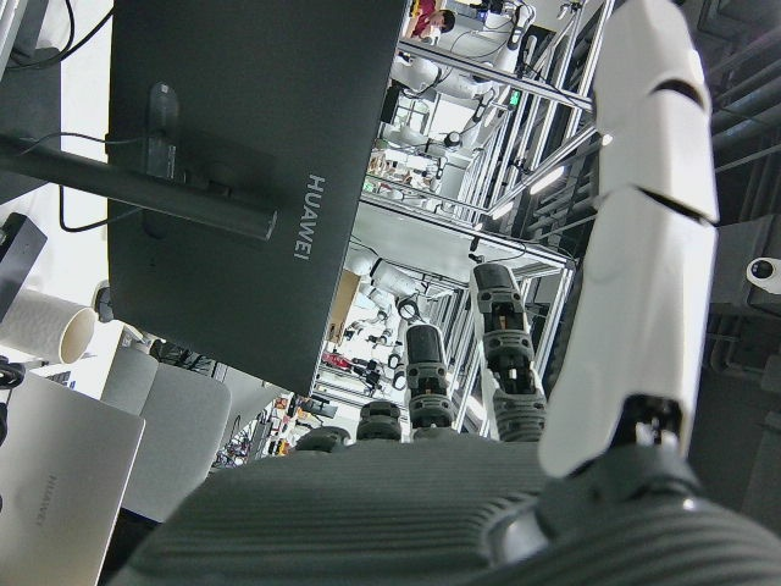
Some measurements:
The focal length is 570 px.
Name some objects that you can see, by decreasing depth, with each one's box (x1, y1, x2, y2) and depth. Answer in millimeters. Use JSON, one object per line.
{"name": "gray office chair", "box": [101, 348, 231, 521], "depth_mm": 1710}
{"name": "silver Huawei laptop", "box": [0, 374, 144, 586], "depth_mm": 778}
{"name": "white paper cup", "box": [0, 289, 96, 364], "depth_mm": 732}
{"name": "black Huawei monitor", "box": [109, 0, 405, 394], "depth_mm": 609}

